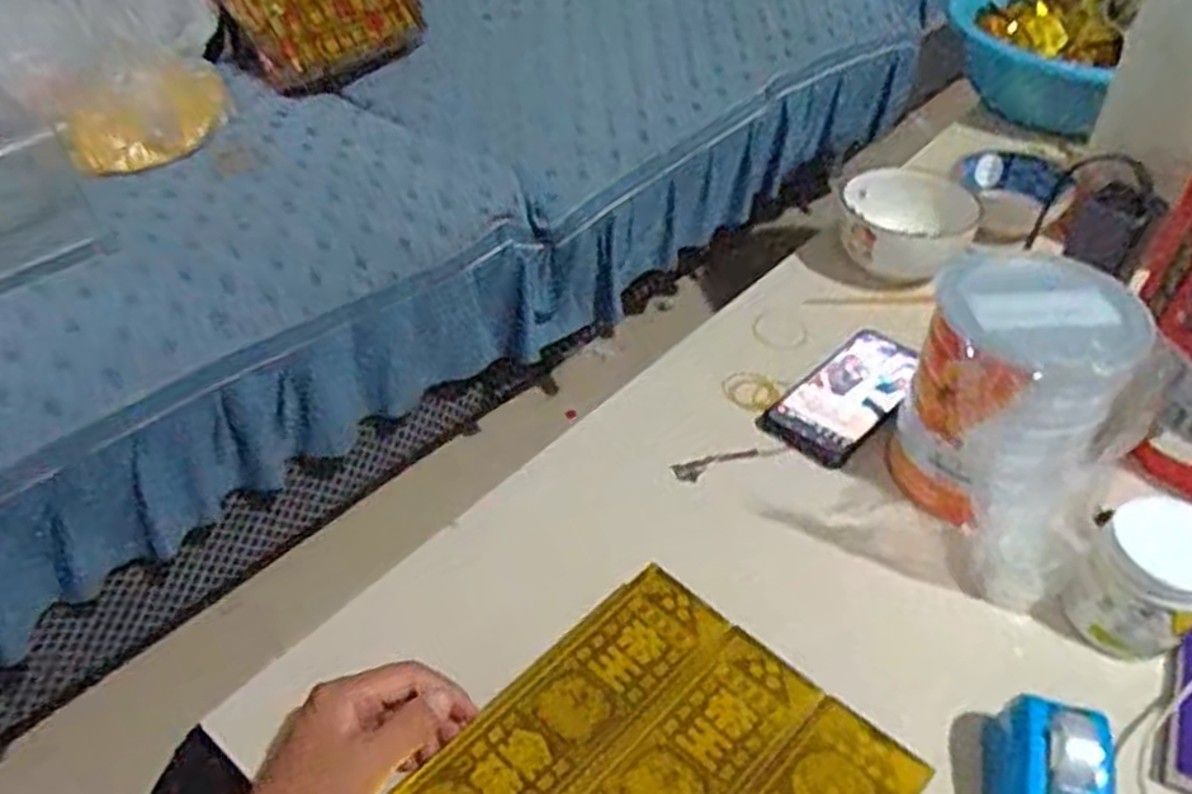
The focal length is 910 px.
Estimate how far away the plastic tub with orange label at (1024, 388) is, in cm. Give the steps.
Edges: (1043, 252), (964, 527)
Physical size parallel to the image plane ≈ 19.8 cm
Apparent size = √((1043 - 964)² + (527 - 252)²) = 286 px
Distance from the camera = focal length · physical size / apparent size = 910 · 19.8 / 286 = 63.0 cm
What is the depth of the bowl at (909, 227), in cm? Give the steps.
Edges: (838, 217), (980, 217)
Physical size parallel to the image plane ≈ 13.3 cm
Apparent size = 980 - 838 = 142 px
Distance from the camera = focal length · physical size / apparent size = 910 · 13.3 / 142 = 85.2 cm
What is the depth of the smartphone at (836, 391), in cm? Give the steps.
Edges: (792, 450), (901, 344)
Physical size parallel to the image plane ≈ 12.7 cm
Apparent size = √((901 - 792)² + (450 - 344)²) = 152 px
Distance from the camera = focal length · physical size / apparent size = 910 · 12.7 / 152 = 76.0 cm
